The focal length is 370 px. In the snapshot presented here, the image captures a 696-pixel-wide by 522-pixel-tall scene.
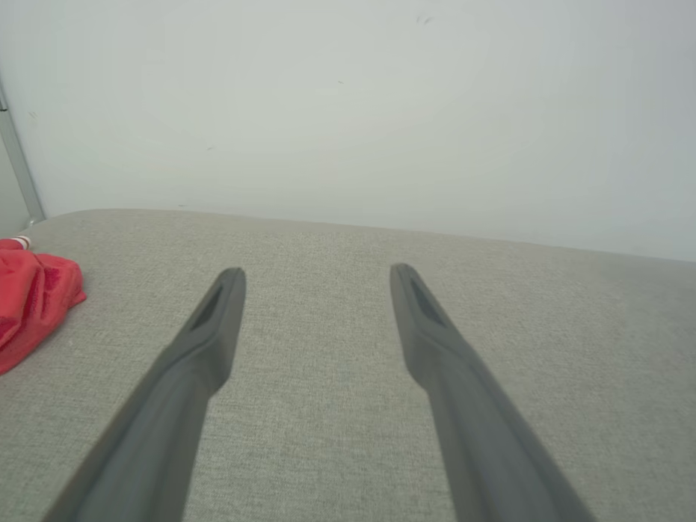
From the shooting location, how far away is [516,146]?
1.935ft

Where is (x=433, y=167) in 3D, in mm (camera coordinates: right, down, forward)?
(140, -156, 609)

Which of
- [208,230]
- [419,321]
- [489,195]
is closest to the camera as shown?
[419,321]

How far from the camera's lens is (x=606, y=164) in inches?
23.70

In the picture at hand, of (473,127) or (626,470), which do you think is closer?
(626,470)

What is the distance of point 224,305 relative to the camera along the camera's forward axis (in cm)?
8.8

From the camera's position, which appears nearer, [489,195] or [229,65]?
[229,65]

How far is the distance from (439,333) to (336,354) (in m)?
0.202

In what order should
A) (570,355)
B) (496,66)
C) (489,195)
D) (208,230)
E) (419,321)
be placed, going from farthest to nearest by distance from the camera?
(489,195)
(496,66)
(208,230)
(570,355)
(419,321)

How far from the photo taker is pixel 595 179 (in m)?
0.615

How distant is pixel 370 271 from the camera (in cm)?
37.3

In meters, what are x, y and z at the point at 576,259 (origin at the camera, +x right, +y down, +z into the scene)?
(0.280, -0.002, 0.453)

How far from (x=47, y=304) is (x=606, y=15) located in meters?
0.740

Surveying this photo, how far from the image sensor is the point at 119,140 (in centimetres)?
59.5

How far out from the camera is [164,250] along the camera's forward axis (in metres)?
0.377

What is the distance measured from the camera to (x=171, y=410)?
6.4 cm

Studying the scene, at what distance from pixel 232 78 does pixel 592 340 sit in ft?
1.862

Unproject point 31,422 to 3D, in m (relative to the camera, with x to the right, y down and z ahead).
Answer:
(-0.189, 0.097, 0.206)

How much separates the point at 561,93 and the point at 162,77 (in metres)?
0.613

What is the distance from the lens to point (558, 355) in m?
0.293

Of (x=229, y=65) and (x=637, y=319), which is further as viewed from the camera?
(x=229, y=65)

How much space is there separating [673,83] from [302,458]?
0.726m

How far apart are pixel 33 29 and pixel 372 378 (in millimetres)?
701
